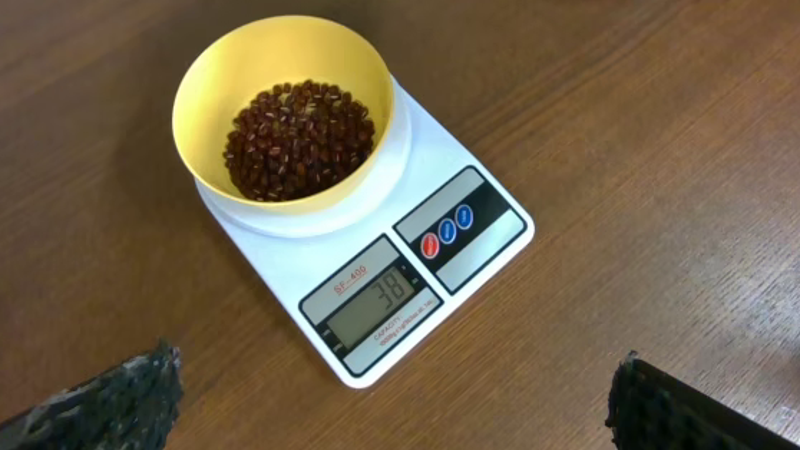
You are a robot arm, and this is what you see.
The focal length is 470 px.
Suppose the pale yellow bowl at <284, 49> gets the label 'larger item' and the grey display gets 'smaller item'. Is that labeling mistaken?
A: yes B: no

B

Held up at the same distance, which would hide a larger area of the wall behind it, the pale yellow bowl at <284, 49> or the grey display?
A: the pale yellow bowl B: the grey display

A

